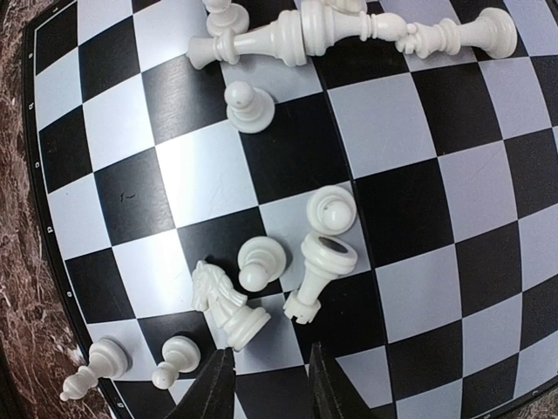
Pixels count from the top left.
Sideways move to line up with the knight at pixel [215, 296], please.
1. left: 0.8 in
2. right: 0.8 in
1. left: 0.8 in

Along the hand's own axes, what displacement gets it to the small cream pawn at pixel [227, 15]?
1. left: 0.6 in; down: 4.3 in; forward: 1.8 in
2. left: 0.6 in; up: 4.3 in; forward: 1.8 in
2. left: 0.6 in; up: 4.3 in; forward: 1.8 in

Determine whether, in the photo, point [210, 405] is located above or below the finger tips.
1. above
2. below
2. below

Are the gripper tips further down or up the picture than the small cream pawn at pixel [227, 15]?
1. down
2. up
1. down

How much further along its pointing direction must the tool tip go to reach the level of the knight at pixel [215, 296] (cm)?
1.3 cm

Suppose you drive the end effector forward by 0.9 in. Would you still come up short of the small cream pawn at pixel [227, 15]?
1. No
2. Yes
2. Yes

